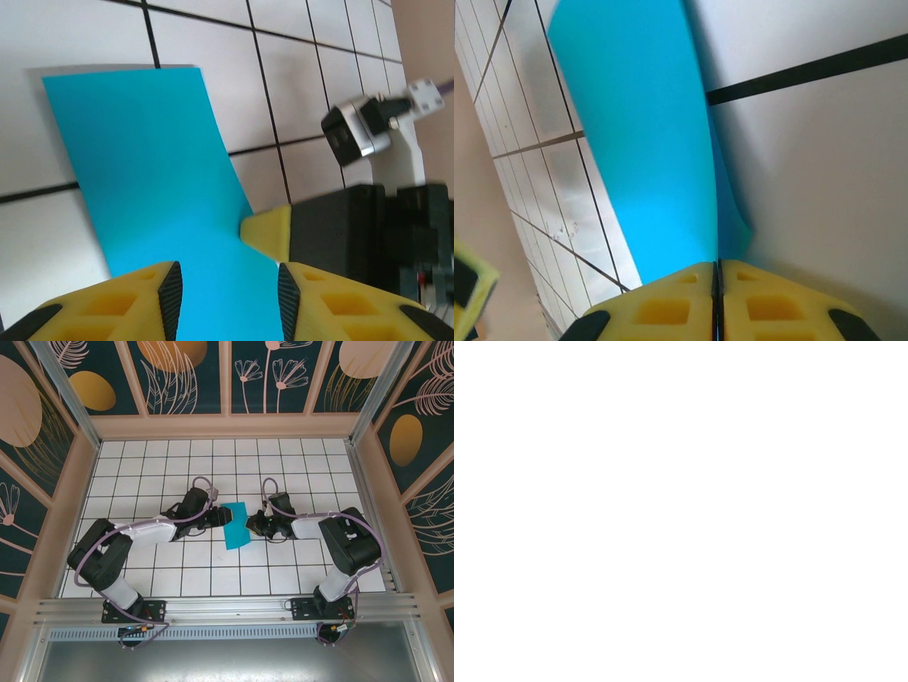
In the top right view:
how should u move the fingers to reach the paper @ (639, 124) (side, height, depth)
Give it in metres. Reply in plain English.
Move 0.030 meters left, 0.030 meters up and 0.047 meters forward.
